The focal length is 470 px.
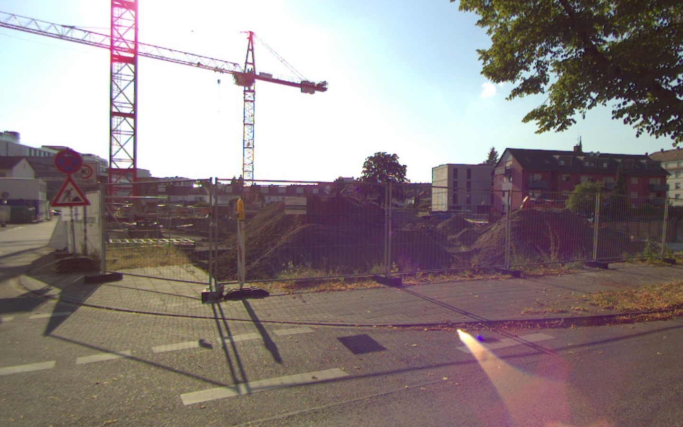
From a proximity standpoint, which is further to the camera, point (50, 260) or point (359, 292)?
point (50, 260)

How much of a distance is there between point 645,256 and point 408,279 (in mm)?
9184

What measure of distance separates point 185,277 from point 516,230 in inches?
777

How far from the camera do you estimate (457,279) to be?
9870 millimetres

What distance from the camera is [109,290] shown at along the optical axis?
28.7 feet

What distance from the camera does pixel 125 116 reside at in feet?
133

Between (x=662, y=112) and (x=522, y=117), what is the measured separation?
16.4ft

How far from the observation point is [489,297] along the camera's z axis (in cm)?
778

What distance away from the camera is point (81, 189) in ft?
46.1

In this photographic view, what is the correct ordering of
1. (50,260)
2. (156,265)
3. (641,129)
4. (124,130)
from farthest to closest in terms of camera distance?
(124,130), (50,260), (156,265), (641,129)

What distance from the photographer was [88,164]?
43.0ft

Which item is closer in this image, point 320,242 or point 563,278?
point 563,278

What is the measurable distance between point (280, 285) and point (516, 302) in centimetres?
423

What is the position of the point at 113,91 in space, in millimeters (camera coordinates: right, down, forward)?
(-18637, -9637, 39935)

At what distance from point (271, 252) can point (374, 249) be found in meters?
3.24

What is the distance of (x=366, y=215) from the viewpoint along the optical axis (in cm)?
1695

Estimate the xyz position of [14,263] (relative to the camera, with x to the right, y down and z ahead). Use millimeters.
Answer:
(-8792, 1295, 13336)

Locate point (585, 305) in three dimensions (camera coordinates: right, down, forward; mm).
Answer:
(3984, 1435, 7350)

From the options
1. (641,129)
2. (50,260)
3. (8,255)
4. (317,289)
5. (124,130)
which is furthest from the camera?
(124,130)

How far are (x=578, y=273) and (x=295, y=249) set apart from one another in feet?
26.2

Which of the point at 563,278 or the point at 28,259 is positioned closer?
the point at 563,278

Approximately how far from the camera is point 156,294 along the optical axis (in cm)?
834

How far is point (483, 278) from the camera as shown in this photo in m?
10.2
